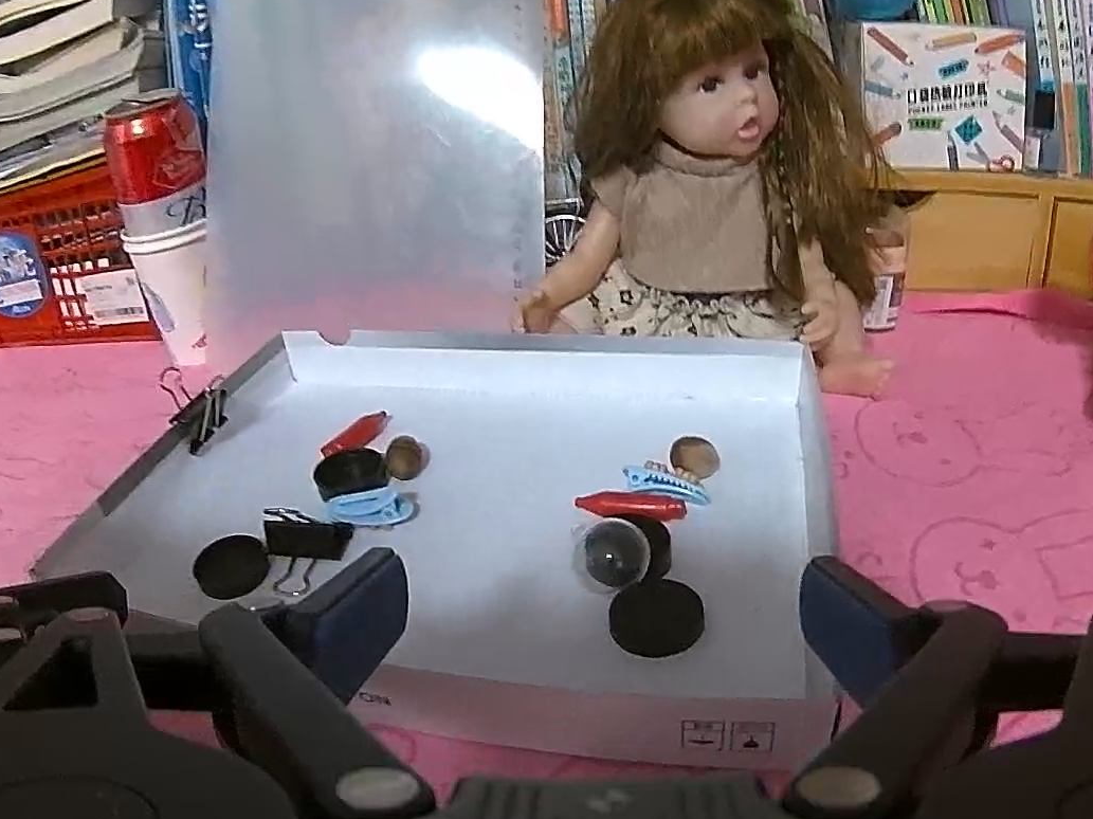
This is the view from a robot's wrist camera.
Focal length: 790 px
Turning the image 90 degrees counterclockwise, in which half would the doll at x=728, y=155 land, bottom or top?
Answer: Top.
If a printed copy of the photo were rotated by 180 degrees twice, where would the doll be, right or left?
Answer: Right.
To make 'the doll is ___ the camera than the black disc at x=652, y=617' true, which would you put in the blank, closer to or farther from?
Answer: Farther from.
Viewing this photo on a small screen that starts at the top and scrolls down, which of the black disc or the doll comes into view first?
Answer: The doll.
